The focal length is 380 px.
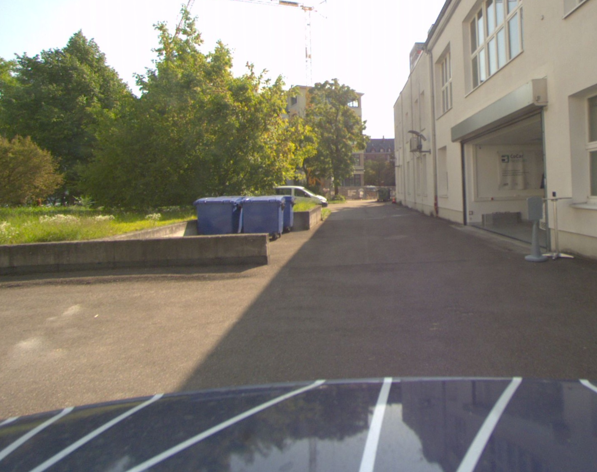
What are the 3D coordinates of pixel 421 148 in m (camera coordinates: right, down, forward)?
(6.20, -4.30, 17.89)

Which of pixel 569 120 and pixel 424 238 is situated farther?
pixel 424 238

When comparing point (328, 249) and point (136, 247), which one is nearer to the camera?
point (136, 247)

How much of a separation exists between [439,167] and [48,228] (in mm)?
14395

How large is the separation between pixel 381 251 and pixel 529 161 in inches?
307

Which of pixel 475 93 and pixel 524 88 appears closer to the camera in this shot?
pixel 524 88

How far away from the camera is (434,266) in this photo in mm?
7413

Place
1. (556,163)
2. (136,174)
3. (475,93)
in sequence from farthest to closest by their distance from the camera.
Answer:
(136,174)
(475,93)
(556,163)

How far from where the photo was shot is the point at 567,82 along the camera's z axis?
5.97m

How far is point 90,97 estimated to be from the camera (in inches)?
1187

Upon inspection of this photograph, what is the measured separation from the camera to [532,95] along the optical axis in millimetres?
6944

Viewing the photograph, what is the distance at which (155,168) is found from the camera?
1535cm

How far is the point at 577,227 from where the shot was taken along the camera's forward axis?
20.1 feet

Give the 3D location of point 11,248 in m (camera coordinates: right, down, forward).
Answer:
(-5.16, 0.13, 8.79)

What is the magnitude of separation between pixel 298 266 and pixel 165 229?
4.86m

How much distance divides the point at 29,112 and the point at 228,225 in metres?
23.8

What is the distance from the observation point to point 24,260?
26.7 ft

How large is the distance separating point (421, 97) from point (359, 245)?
12.8m

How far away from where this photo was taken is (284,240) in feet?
42.7

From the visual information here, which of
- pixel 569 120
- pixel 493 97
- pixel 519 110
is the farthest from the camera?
pixel 493 97

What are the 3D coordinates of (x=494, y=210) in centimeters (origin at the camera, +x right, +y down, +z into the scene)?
(747, -88, 1321)

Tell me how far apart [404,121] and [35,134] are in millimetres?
24569

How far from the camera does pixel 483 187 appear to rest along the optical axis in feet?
43.2
